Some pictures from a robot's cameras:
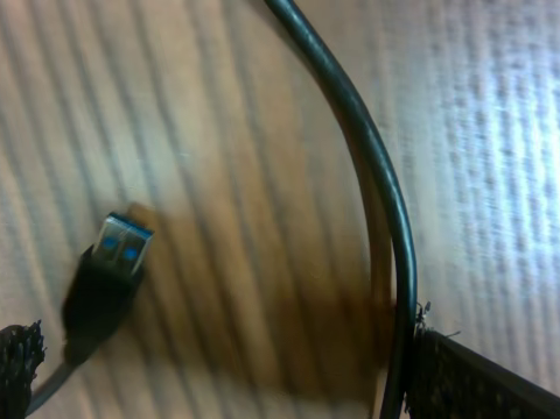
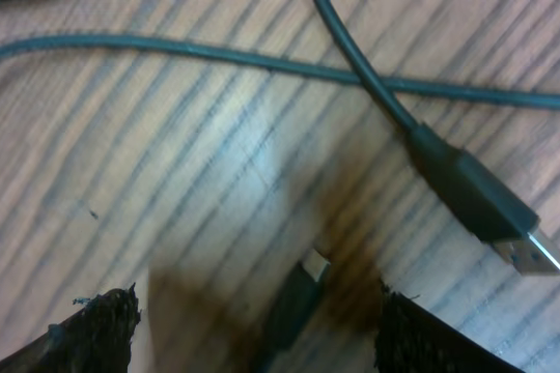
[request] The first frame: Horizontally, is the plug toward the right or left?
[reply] left
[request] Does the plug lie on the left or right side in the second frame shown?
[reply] right
